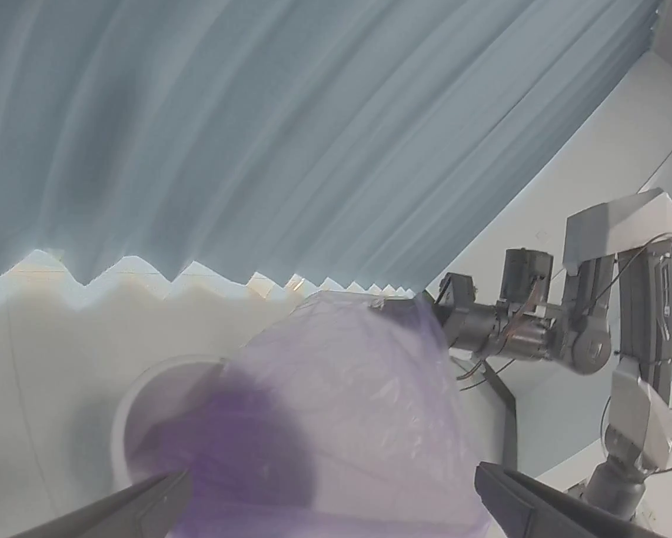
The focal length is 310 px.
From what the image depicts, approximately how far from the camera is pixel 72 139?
0.365 metres

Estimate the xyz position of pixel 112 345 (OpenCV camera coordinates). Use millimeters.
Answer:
(-412, 127, 466)

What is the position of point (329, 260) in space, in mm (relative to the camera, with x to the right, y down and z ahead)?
(-22, -31, 1097)

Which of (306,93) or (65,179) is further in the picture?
(306,93)

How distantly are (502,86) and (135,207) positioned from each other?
3.595 ft

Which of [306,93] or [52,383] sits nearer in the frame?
[52,383]

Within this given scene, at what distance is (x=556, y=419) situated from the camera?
44.48 inches

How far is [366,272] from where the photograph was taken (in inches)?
53.32

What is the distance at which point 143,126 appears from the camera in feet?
1.254

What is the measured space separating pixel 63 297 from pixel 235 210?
419 mm

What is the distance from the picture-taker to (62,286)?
0.474m

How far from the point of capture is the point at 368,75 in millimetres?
616

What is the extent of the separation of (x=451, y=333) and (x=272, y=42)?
546mm

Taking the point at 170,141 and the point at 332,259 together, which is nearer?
the point at 170,141

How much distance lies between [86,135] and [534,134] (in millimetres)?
1655

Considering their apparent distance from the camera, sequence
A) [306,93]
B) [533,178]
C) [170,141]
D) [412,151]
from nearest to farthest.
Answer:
[170,141] < [306,93] < [412,151] < [533,178]

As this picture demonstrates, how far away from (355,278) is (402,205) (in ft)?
1.266

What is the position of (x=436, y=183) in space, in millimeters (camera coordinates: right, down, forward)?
(375, -327, 1124)

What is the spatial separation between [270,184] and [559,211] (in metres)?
1.886

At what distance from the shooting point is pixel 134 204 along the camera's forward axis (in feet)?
1.712

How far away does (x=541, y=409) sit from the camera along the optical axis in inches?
53.03

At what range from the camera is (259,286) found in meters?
0.962

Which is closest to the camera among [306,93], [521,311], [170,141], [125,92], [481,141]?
[521,311]
